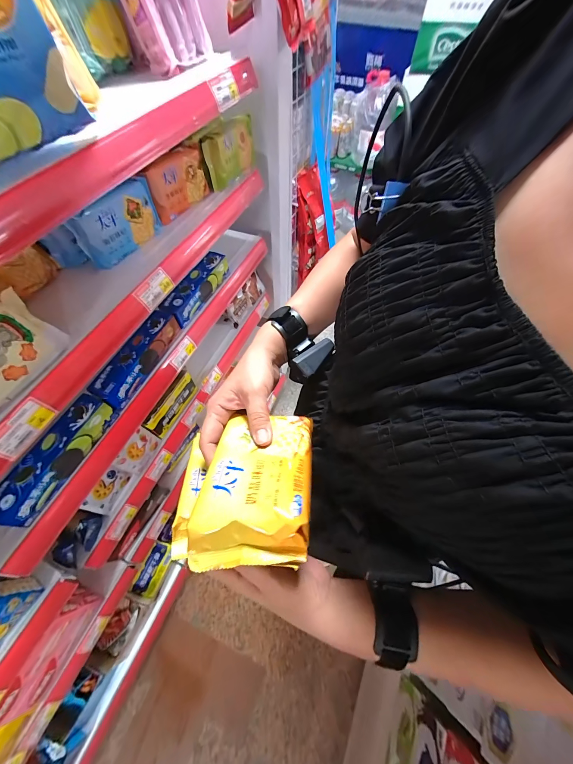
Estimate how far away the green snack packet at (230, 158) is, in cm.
58.7
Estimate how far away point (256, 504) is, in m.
0.238
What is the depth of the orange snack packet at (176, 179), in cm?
52.5
